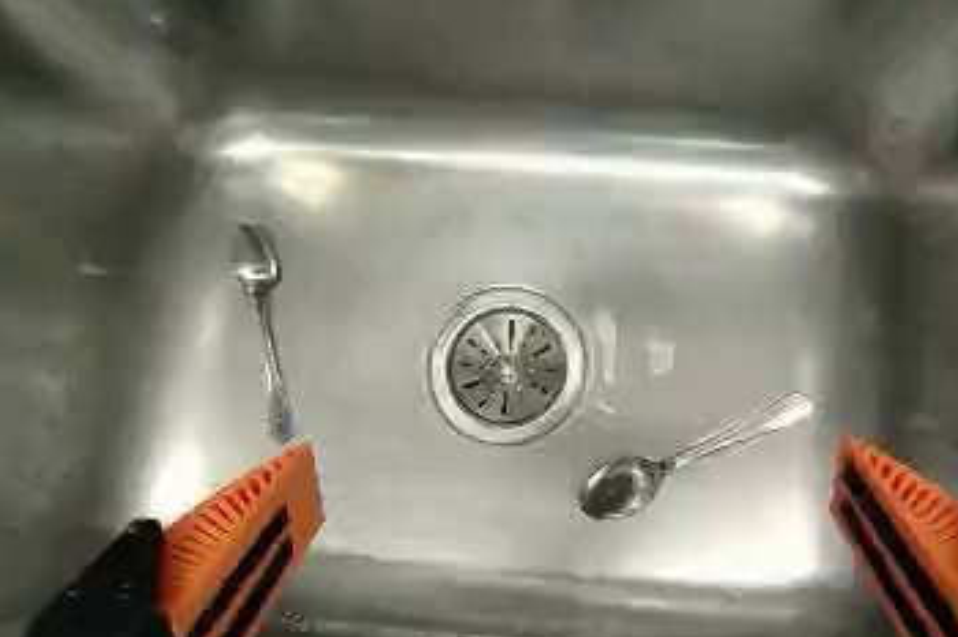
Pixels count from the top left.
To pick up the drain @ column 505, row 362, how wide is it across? 109 millimetres.
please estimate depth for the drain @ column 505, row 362 466 millimetres.
